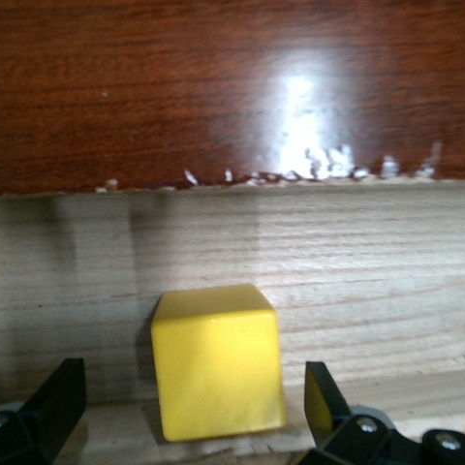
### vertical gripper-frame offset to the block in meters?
0.022 m up

